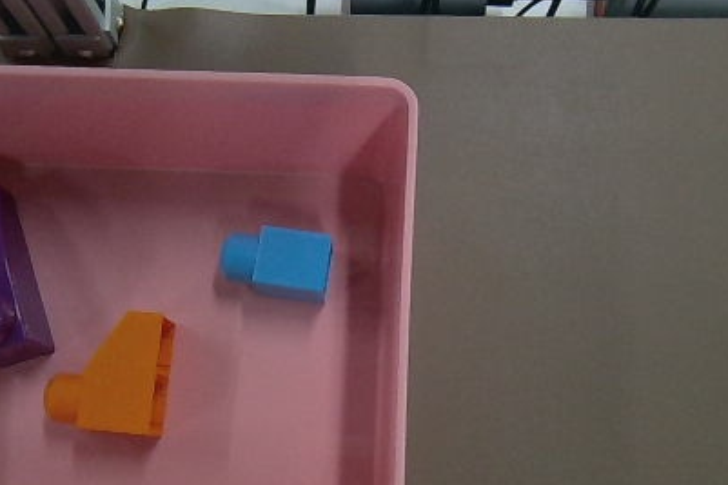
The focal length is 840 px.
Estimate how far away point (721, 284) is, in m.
0.472
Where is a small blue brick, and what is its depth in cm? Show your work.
Pixel: (284, 264)
Endpoints: (222, 254), (329, 269)
Apparent size = √((329 − 222)² + (269 − 254)²) = 108 px
True size ≈ 5.8 cm
Distance from the camera = focal length × true size ÷ apparent size = 840 × 5.8 ÷ 108 = 45.1 cm
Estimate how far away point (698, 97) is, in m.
0.487
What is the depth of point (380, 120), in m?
0.411
